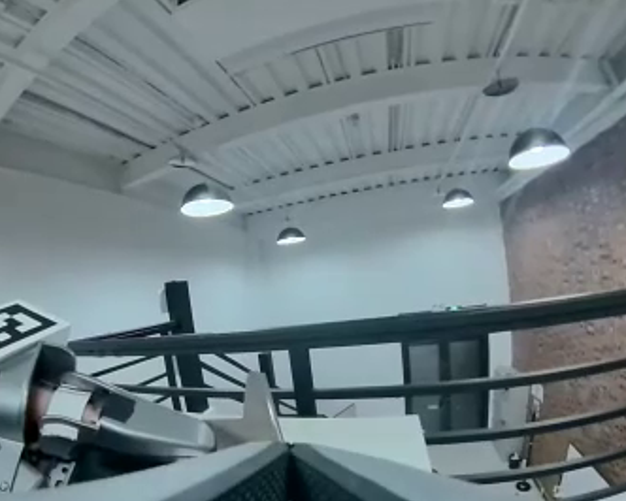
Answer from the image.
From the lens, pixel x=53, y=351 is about 13.1cm away.
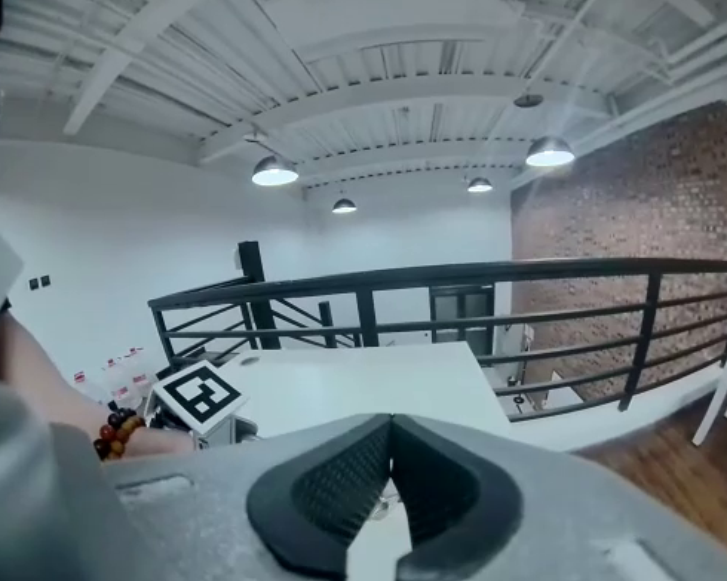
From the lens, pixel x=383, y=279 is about 82.5cm away.
